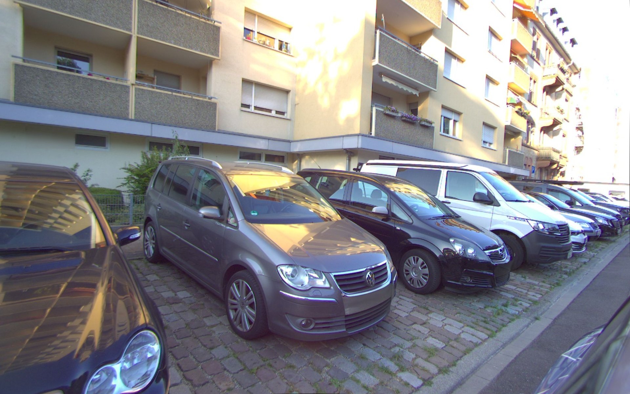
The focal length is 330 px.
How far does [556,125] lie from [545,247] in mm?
29753

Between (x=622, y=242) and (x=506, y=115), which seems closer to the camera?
(x=622, y=242)

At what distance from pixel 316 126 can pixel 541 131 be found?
23.8m

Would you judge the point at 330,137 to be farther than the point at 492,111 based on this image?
No

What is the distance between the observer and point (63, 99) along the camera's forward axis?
9.51 m

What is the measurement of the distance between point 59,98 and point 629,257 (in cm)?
1582

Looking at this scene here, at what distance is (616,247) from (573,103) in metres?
29.6

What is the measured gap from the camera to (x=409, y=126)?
1356 cm

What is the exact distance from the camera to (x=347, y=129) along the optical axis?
41.0ft

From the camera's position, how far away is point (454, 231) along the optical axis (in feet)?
14.6

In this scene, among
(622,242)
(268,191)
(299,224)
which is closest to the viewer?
(299,224)

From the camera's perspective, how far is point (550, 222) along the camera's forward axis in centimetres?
592

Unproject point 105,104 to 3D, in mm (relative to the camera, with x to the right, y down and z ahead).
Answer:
(-6421, -2649, 10165)

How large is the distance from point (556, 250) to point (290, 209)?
5009mm

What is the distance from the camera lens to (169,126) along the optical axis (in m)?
11.0

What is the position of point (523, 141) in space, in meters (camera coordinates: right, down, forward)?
(15.70, -3.67, 24.07)

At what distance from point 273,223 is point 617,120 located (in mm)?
61121

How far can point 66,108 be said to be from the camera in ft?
31.3

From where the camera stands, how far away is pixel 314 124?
13.9 meters

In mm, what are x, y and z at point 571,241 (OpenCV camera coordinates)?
(4946, 878, 6189)

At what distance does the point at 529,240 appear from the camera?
588cm

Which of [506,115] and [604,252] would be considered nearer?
[604,252]

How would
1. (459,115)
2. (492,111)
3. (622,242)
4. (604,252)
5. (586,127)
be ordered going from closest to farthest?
(604,252) < (622,242) < (459,115) < (492,111) < (586,127)
